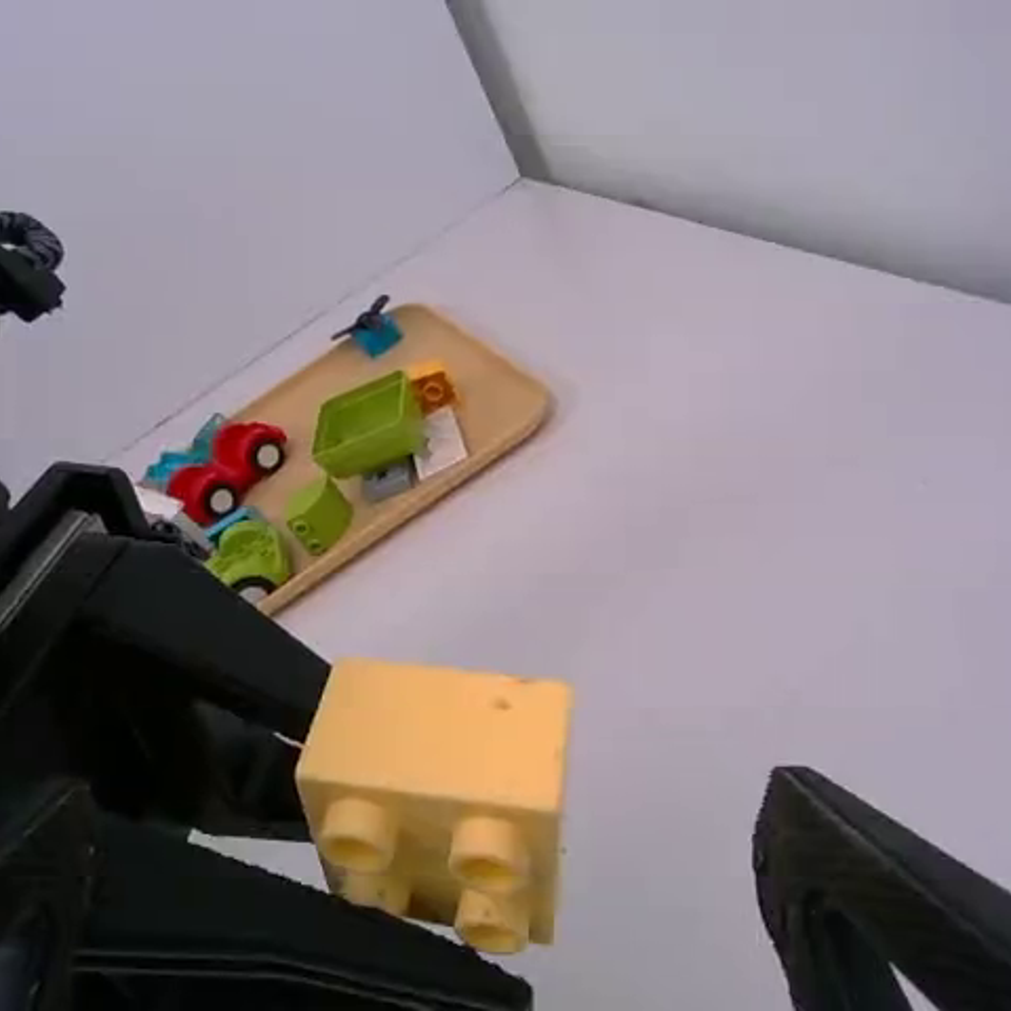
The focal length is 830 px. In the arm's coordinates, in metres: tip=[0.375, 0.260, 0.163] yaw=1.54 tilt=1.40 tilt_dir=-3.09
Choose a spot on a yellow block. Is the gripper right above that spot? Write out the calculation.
Yellow block: at (434, 746)
Where the gripper would land: (441, 830)
Offset right in the picture ≈ 0.000 m
Offset up in the picture ≈ 0.010 m
Picture right, in the arm's axes = (cos(yaw), sin(yaw)) = (cos(1.54), sin(1.54)) = (0.031, 1.000)
Picture up, in the arm's axes = (-sin(yaw), cos(yaw)) = (-1.000, 0.031)
Move = offset right × picture right + offset up × picture up = 0.000 × (0.031, 1.000) + 0.010 × (-1.000, 0.031) = (-0.010, 0.000) m
New position = tip + move = (0.375, 0.260) + (-0.010, 0.000) = (0.365, 0.260) m
Length of the move = √((-0.010)² + 0.000²) = 0.010 m
Lined up (within 0.02 m)? 0.010 < 0.02, so yes
